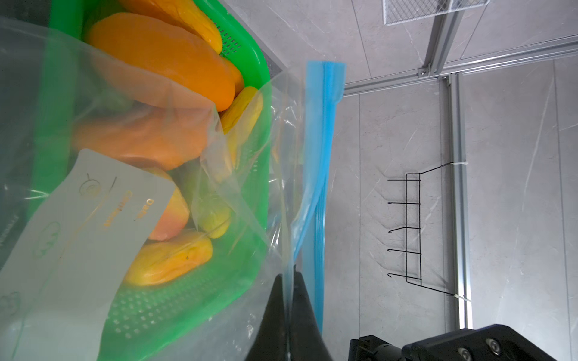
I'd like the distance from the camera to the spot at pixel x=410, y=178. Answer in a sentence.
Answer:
The depth of the spot at pixel x=410, y=178 is 70.4 cm.
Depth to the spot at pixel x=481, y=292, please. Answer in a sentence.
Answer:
The distance between the camera and the spot at pixel x=481, y=292 comes out to 59.9 cm.
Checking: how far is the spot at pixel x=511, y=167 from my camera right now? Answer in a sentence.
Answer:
The spot at pixel x=511, y=167 is at a depth of 58.1 cm.
